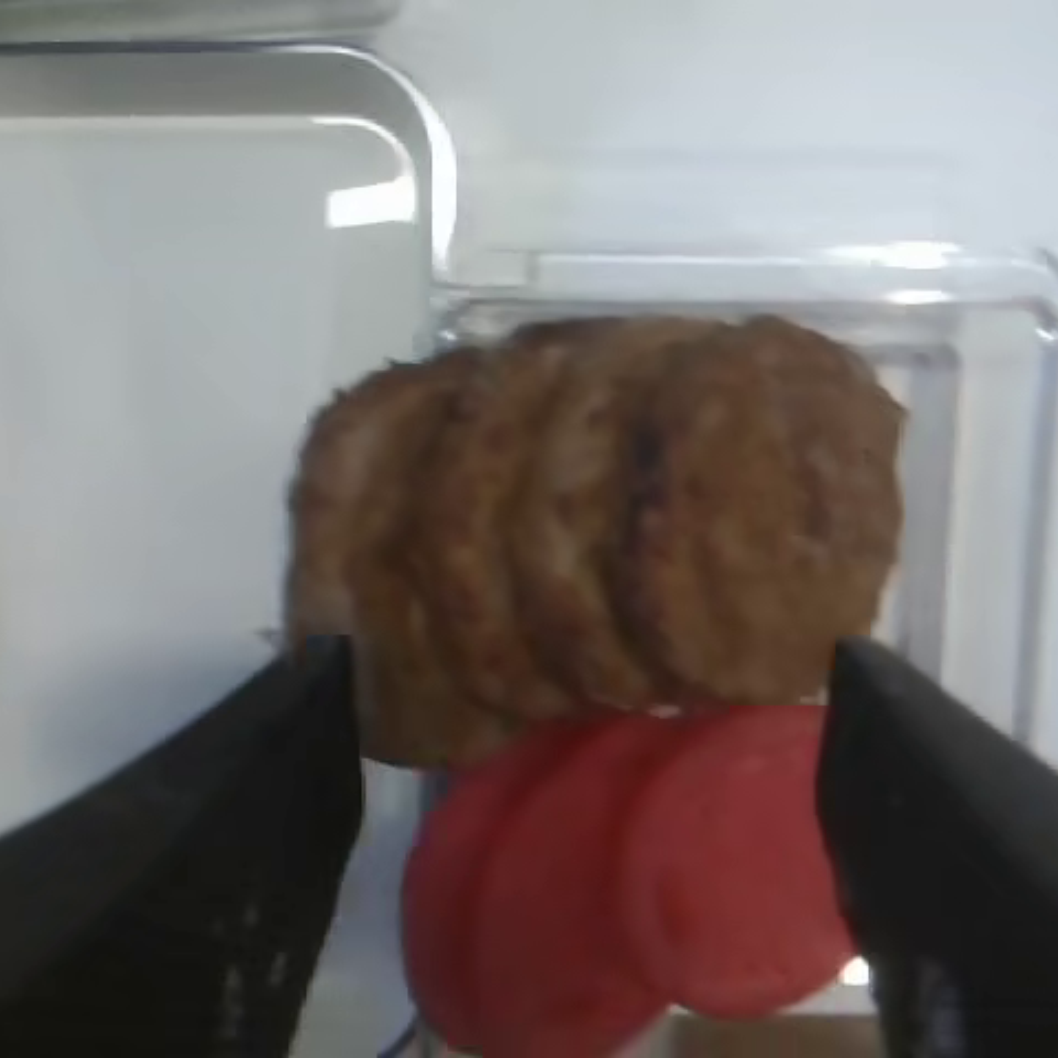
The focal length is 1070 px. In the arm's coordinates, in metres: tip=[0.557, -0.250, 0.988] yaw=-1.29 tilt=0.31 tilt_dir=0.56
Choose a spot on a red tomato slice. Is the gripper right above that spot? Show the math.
Red tomato slice: at (732, 924)
Going straight down, the gripper lands at: (628, 588)
Gap right in the picture ≈ 0.023 m
Gap up in the picture ≈ -0.084 m
Picture right, in the arm's axes = (cos(yaw), sin(yaw)) = (cos(-1.29), sin(-1.29)) = (0.277, -0.961)
Picture up, in the arm's axes = (-sin(yaw), cos(yaw)) = (0.961, 0.277)
Move = gap right × picture right + gap up × picture up = 0.023 × (0.277, -0.961) + (-0.084) × (0.961, 0.277) = (-0.074, -0.045) m
Target = tip + move = (0.557, -0.250) + (-0.074, -0.045) = (0.483, -0.295) m
Length of the move = √((-0.074)² + (-0.045)²) = 0.087 m
Lined up (within 0.02 m)? 0.087 ≥ 0.02, so no
